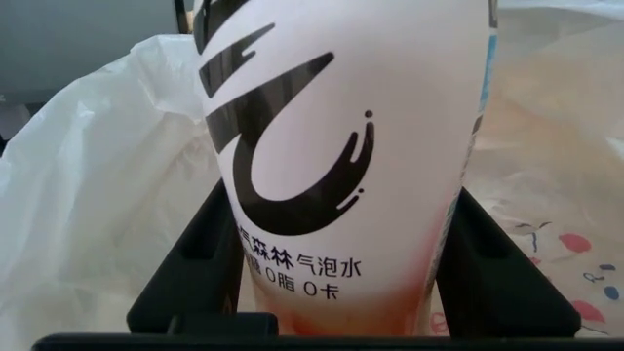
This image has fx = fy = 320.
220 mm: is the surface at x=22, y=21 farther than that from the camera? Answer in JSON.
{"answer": true}

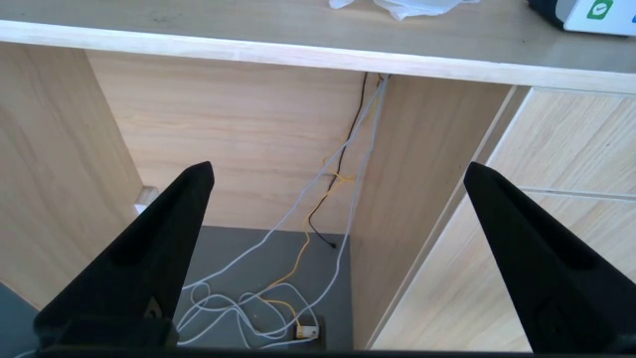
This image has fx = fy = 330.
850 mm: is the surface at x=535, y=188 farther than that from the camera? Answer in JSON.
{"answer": false}

